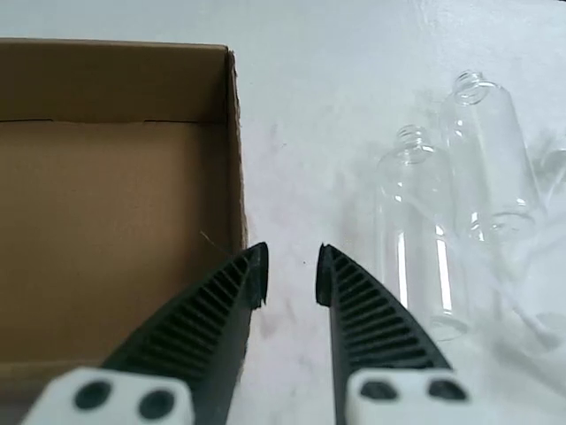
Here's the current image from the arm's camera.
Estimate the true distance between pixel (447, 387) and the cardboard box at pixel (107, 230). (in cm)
18.8
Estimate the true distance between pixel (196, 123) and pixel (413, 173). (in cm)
14.6
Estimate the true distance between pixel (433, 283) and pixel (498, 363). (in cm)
4.8
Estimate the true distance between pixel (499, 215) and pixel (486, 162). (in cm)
4.5
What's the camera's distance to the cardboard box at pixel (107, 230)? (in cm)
21.2
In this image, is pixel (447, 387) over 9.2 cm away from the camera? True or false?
false
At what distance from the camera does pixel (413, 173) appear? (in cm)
26.4
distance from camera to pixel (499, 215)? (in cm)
25.2
